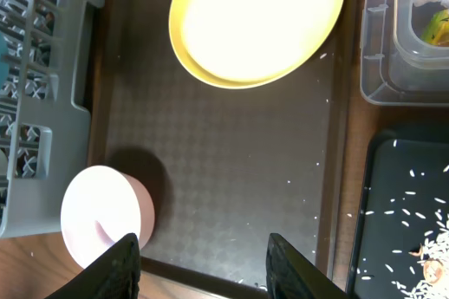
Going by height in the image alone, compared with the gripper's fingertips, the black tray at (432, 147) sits higher.
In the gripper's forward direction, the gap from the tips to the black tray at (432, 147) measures 14.2 cm.
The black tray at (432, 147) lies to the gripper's right.
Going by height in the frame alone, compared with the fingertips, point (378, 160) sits higher.
